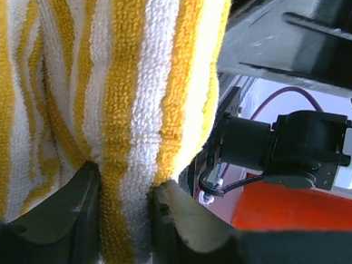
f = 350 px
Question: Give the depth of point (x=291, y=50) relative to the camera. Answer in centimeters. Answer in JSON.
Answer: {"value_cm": 15.5}

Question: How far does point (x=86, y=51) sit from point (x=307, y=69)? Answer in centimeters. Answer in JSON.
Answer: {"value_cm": 9.8}

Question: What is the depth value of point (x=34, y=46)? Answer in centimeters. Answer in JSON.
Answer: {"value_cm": 13.2}

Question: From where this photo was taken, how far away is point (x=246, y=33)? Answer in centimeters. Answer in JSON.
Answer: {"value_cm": 14.3}

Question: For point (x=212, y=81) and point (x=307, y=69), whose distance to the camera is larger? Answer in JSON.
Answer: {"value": "point (x=307, y=69)"}

